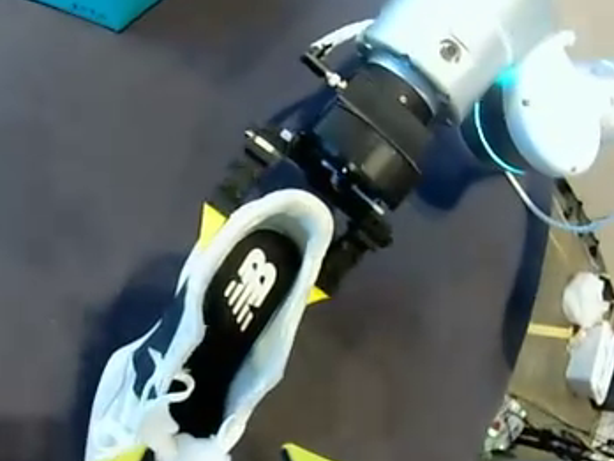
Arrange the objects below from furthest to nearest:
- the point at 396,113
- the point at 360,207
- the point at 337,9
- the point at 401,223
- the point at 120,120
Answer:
the point at 337,9 → the point at 401,223 → the point at 120,120 → the point at 360,207 → the point at 396,113

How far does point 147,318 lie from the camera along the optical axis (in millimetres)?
280

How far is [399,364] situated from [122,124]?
14.30 inches

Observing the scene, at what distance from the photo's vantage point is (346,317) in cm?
35.3

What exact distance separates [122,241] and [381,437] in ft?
1.046

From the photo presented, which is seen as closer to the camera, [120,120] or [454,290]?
[120,120]

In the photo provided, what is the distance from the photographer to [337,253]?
11.30 inches

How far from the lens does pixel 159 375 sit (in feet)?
0.665

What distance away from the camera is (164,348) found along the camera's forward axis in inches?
8.33

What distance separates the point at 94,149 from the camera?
0.968 ft

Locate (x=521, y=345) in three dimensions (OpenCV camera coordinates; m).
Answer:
(0.323, 0.143, 0.464)

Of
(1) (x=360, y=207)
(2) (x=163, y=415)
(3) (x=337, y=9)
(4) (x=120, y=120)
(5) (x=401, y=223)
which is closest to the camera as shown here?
(2) (x=163, y=415)

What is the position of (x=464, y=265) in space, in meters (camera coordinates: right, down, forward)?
(0.199, 0.035, 0.436)

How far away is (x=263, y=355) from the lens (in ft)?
0.775

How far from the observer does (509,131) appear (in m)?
0.301

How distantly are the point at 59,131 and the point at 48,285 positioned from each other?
14.7 centimetres

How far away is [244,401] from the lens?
20.4cm

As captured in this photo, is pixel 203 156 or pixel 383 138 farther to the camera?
pixel 203 156

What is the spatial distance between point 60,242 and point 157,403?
16.9 cm

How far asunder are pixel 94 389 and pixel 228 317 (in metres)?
0.130

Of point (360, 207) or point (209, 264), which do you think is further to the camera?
point (360, 207)

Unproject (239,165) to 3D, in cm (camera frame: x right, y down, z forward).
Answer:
(-4.8, -4.8, 26.8)

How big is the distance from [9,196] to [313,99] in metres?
0.322
